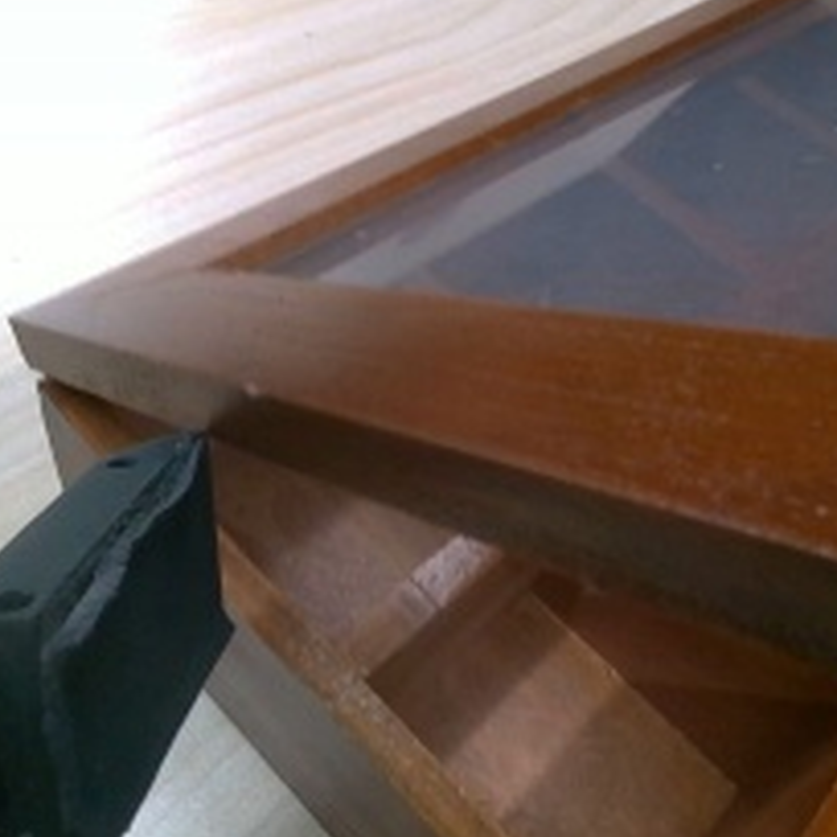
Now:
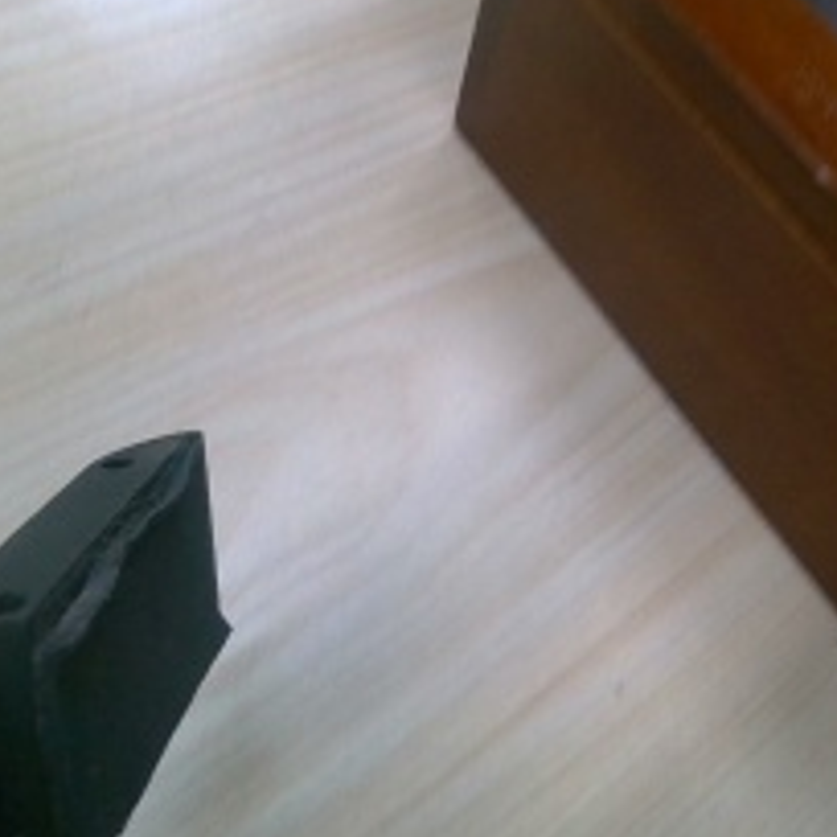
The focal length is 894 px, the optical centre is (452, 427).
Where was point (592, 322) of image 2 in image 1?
hidden
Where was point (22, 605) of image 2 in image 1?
on the gripper
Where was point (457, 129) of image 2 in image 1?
[59, 447]
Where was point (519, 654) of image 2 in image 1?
out of view
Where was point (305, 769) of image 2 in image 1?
out of view
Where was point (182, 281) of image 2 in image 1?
out of view
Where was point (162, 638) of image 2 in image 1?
on the gripper
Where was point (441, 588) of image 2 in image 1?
out of view
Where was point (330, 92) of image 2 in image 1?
out of view
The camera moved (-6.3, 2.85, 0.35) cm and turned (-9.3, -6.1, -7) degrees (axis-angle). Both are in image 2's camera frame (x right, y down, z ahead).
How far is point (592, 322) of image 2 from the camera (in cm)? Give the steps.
Same point in image 1: hidden, so can't triangulate
Depth ≈ 17.9 cm
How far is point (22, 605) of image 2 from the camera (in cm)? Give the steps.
Same point in image 1: it moves with the camera, so can't triangulate
Depth ≈ 6.6 cm
